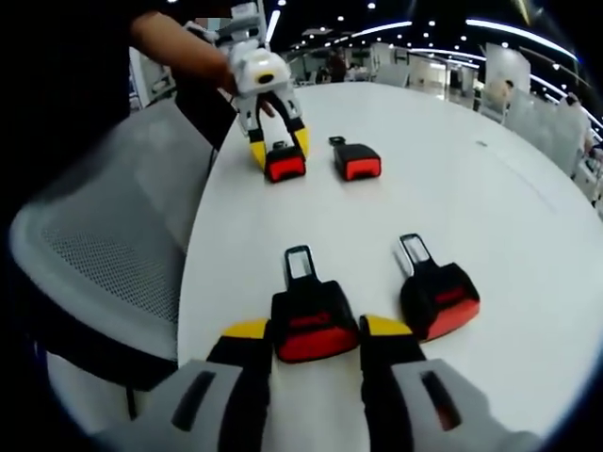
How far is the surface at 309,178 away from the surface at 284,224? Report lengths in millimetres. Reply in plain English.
Between the surface at 309,178 and the surface at 284,224, the distance is 88 millimeters.

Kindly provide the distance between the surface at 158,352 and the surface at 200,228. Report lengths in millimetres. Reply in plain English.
The estimated distance from the surface at 200,228 to the surface at 158,352 is 153 millimeters.

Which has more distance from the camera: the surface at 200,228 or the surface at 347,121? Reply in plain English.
Out of the surface at 347,121 and the surface at 200,228, the one further from the camera is the surface at 347,121.

